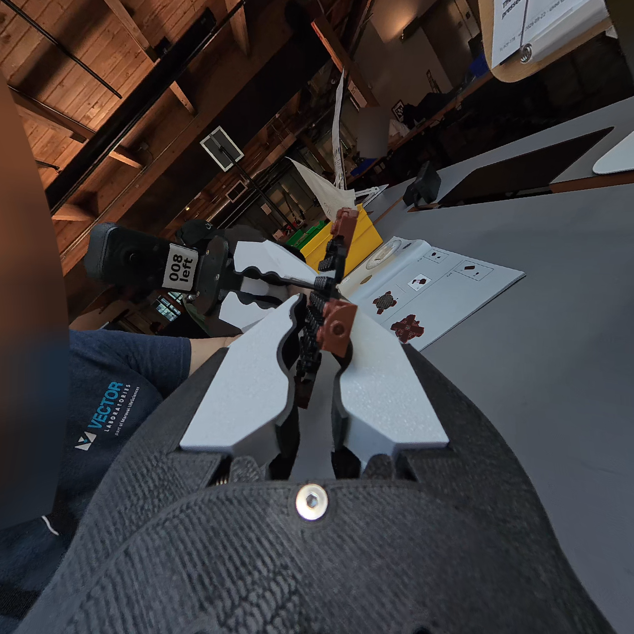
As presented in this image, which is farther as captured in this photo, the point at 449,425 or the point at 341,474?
the point at 341,474

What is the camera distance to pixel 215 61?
4167 mm

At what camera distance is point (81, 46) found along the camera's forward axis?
2.598 m

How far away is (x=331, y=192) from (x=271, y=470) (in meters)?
0.540

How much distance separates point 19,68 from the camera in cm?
237.1

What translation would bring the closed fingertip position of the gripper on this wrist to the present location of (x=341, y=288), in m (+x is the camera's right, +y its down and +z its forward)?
(0.057, -0.050, 0.440)

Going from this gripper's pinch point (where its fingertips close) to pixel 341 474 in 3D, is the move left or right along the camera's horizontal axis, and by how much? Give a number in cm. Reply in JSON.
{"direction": "right", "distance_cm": 2.3}

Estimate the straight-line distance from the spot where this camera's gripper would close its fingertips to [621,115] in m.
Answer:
0.466

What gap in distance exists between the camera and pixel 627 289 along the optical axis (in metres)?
0.173

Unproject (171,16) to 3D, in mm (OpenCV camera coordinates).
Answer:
(-1667, -3446, 3049)

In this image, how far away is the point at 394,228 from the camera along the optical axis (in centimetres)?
65.1

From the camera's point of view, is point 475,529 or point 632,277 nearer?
point 475,529

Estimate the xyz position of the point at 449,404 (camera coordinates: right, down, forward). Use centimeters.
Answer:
(3.7, 2.4, 7.4)

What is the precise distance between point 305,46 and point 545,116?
14.081 ft

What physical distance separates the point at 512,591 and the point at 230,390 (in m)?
0.070

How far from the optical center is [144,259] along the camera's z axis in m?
0.213

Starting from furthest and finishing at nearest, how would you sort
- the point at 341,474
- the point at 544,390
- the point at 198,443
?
the point at 341,474, the point at 544,390, the point at 198,443

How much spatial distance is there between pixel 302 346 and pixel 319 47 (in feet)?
20.194

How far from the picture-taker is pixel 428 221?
1.705ft

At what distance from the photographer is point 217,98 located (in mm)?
4360

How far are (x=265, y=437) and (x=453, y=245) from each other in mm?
398

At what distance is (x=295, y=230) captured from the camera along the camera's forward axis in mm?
4493

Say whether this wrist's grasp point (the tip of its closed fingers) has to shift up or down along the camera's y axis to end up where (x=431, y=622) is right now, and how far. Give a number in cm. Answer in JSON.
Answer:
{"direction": "down", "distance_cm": 5.6}

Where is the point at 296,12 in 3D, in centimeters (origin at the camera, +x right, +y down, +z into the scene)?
(-31.1, -458.4, 400.3)

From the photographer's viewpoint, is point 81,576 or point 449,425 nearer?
point 81,576

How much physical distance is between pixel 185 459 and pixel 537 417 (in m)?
0.189

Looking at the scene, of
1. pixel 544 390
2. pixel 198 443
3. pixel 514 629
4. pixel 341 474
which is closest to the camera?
pixel 514 629
